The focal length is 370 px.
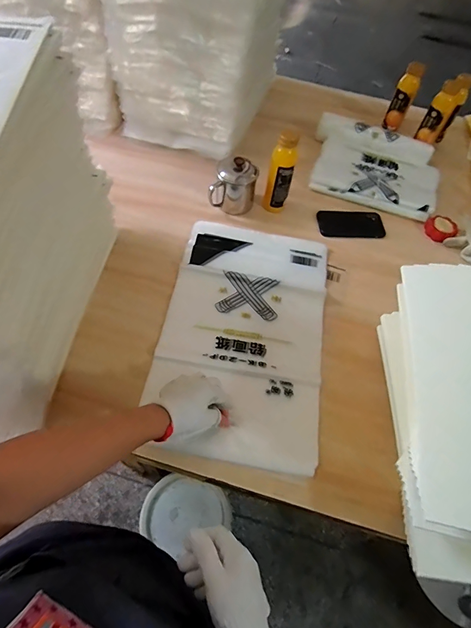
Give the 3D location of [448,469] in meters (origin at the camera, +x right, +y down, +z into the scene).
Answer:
(0.243, 0.178, 0.417)

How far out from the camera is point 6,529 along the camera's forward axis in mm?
337

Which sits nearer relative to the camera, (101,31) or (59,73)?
(59,73)

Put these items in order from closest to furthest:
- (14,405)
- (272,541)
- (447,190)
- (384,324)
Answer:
(14,405), (384,324), (447,190), (272,541)

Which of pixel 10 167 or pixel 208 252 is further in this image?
pixel 208 252

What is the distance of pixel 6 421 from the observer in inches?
16.61

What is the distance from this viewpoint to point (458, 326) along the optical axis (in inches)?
21.10

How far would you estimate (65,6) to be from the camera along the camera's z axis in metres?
0.691

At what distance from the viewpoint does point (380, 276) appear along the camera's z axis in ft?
2.482

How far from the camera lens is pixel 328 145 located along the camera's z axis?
3.017 ft

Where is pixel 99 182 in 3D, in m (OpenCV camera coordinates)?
(-0.235, -0.227, 0.631)

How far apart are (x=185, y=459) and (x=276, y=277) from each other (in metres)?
0.370

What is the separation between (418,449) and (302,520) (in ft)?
2.968

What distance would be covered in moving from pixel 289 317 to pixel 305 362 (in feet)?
0.296

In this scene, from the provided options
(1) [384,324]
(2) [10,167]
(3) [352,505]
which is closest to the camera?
(2) [10,167]

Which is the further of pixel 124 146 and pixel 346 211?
pixel 124 146

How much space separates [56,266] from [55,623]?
0.408 m

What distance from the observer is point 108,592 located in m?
0.298

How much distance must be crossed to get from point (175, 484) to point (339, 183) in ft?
2.957

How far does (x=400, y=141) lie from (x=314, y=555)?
1209mm

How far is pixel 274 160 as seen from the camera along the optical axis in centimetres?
73.8

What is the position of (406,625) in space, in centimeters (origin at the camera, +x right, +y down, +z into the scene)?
(50.2, 91.8, 107.8)

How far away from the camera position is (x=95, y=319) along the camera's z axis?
0.645 m
